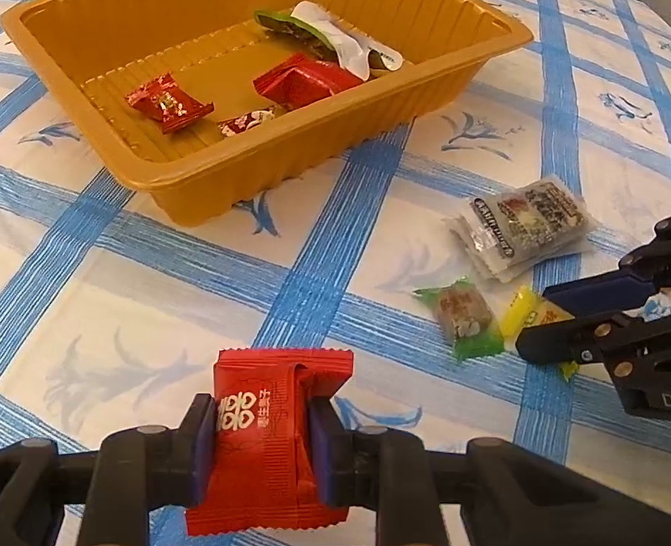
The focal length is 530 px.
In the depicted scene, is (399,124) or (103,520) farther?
(399,124)

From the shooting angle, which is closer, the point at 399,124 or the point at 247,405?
the point at 247,405

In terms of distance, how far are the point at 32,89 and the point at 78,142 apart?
0.269ft

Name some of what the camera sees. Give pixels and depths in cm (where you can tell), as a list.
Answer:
- green-and-white torn-looking wrapper (333, 34): 33.4 cm
- gold ribbed plastic tray (442, 95)

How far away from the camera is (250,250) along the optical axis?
0.248 m

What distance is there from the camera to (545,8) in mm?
494

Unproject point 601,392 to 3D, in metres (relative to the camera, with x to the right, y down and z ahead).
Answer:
(0.128, 0.055, 0.225)

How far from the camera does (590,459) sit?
8.03 inches

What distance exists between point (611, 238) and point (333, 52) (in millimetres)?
217

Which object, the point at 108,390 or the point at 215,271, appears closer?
the point at 108,390

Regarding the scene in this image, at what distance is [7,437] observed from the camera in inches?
6.87

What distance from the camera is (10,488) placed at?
0.067 metres

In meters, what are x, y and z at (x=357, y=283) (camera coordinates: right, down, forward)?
(0.010, 0.005, 0.244)

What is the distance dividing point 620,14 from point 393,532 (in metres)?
0.701

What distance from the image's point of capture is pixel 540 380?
226 millimetres

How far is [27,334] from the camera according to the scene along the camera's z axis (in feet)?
0.665

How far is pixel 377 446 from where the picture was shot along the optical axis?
0.099 m

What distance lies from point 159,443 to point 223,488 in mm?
45
